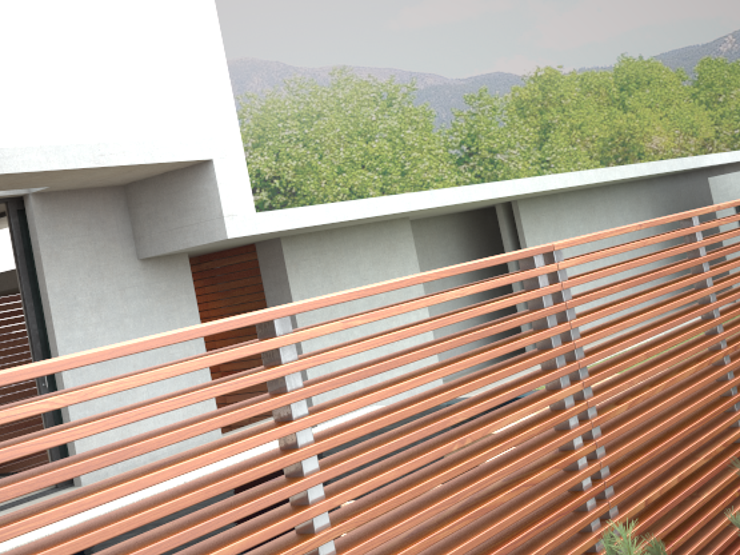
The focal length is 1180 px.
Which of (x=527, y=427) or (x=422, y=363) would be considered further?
(x=422, y=363)

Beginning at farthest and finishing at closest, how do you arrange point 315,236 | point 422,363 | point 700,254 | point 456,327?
point 456,327 > point 422,363 > point 315,236 > point 700,254

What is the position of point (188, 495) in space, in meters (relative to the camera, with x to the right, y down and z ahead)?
(-0.49, 0.58, 3.19)

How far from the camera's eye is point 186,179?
13513mm

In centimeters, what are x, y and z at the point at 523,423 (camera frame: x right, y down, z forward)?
(62, 59, 490)

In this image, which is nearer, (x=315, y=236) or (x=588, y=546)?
(x=588, y=546)

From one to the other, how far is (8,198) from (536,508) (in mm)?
9661

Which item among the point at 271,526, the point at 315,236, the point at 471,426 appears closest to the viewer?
the point at 271,526

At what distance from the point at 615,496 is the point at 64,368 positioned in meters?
3.02

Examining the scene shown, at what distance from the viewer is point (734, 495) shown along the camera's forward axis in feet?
20.7

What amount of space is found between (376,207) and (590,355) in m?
10.5

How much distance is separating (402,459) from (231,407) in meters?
0.82

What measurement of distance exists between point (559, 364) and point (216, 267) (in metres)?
12.8

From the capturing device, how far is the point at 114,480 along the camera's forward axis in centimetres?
310

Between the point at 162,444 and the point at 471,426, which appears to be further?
the point at 471,426

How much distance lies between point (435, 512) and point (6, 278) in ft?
41.3

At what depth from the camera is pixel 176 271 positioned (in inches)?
576

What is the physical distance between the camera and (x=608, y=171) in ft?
71.9

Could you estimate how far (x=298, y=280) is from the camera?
16531 mm

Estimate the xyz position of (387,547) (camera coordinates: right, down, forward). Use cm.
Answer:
(5, 89, 402)

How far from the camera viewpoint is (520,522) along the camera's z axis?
4.74m

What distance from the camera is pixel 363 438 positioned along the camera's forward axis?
1258cm

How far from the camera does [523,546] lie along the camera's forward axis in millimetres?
4719
